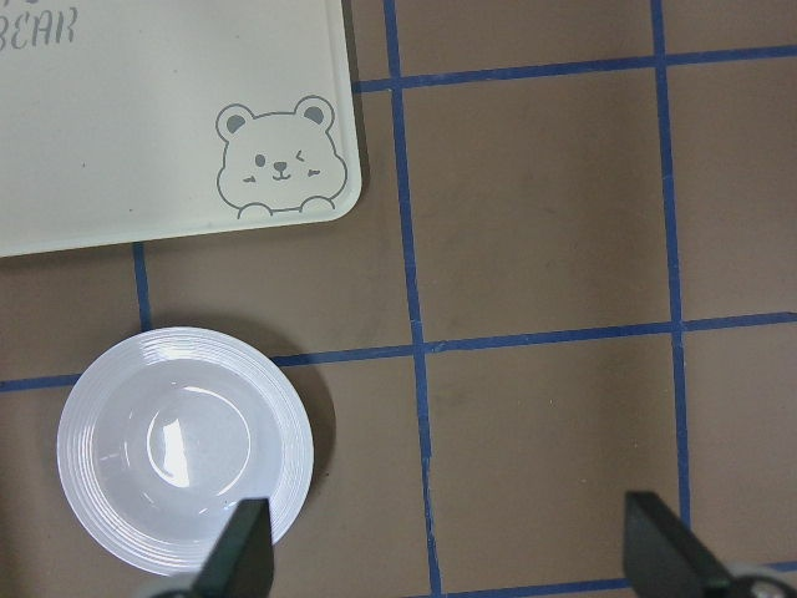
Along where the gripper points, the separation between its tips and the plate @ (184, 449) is 14.1 inches.
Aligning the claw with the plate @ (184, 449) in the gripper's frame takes 8.3 inches left and 4.7 inches down.
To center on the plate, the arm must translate left.
